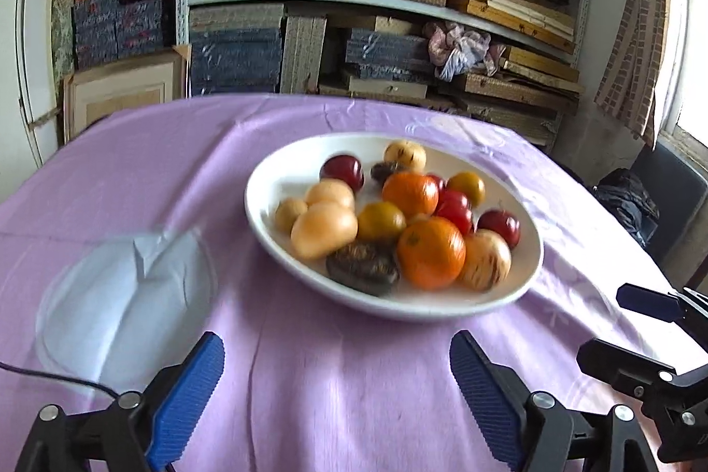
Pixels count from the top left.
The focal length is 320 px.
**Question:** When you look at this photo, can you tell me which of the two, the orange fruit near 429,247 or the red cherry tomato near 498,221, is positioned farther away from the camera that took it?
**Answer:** red cherry tomato

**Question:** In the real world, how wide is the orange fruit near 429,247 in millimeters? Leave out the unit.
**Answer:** 46

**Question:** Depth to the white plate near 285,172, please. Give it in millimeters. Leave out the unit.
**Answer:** 297

